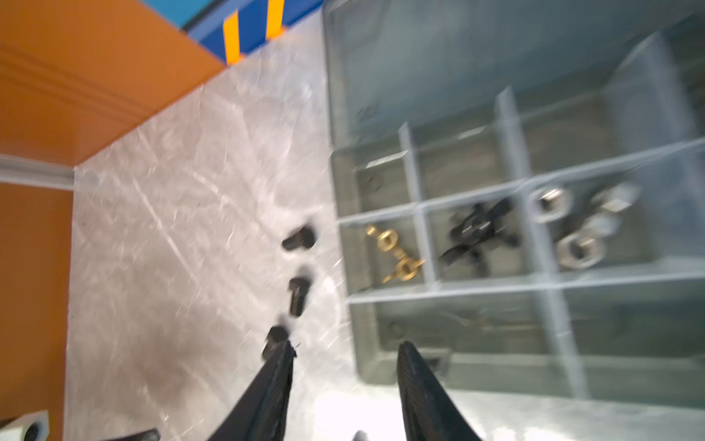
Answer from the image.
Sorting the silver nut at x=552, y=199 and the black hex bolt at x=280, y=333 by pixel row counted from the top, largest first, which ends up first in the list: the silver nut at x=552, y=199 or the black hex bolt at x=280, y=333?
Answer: the black hex bolt
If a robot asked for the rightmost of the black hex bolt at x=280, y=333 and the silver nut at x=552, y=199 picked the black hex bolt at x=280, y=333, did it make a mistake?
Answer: yes
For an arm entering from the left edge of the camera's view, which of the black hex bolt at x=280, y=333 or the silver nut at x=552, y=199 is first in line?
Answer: the black hex bolt
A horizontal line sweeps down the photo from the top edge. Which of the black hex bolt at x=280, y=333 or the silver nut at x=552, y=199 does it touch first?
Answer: the silver nut
